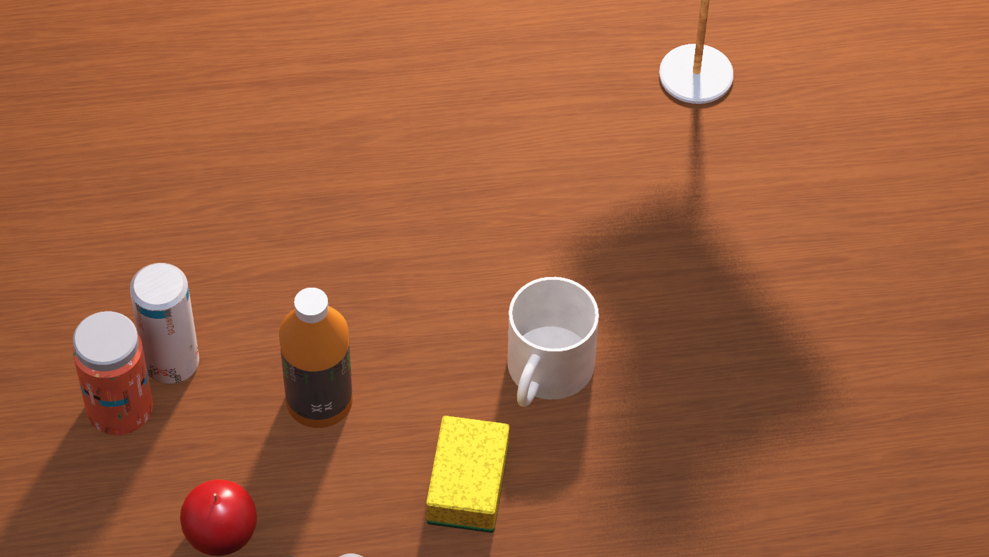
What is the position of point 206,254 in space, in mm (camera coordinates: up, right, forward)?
(24, -285, 2519)

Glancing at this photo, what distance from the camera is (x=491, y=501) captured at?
2.320m

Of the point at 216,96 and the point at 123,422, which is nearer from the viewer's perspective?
the point at 123,422

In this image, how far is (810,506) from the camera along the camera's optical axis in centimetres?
236.5

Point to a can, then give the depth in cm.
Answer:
(165, 322), 234.1 cm

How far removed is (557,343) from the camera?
96.82 inches

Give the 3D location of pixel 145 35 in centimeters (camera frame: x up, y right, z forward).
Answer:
(25.5, -36.7, 267.7)

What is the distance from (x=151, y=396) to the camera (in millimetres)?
2401

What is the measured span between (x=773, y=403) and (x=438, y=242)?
0.372 meters

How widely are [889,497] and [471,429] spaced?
1.293 feet

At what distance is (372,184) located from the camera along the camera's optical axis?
2570 mm

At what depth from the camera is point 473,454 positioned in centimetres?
234.8

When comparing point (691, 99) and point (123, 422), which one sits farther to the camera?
point (691, 99)

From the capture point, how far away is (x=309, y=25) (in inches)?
105.82

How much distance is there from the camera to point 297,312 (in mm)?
2288

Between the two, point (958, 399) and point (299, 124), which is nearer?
point (958, 399)

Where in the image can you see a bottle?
(316, 361)

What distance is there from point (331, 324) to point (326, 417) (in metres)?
0.125

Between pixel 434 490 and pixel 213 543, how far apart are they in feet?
0.675
